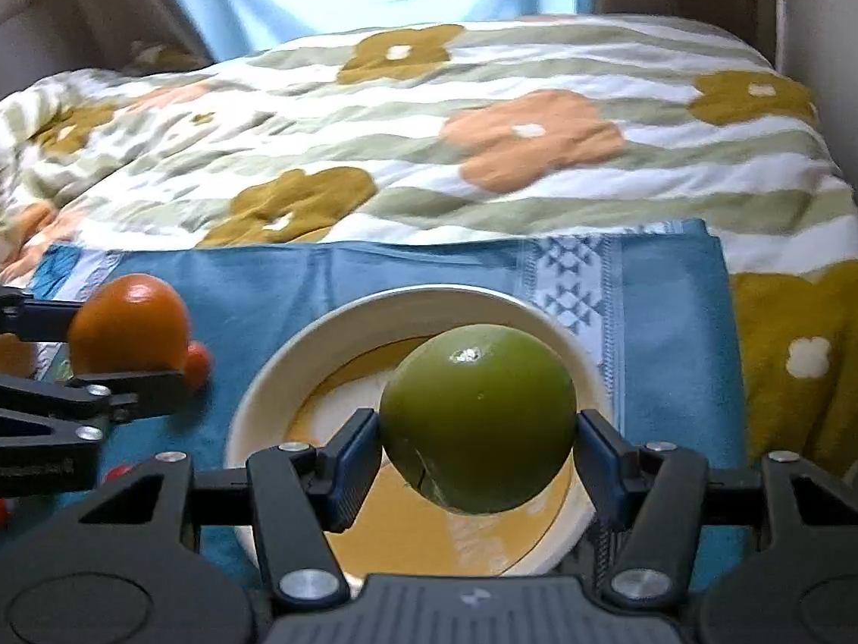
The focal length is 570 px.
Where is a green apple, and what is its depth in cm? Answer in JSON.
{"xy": [479, 420], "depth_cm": 12.2}
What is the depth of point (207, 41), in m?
1.60
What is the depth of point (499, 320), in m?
0.33
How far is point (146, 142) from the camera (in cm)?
107.1
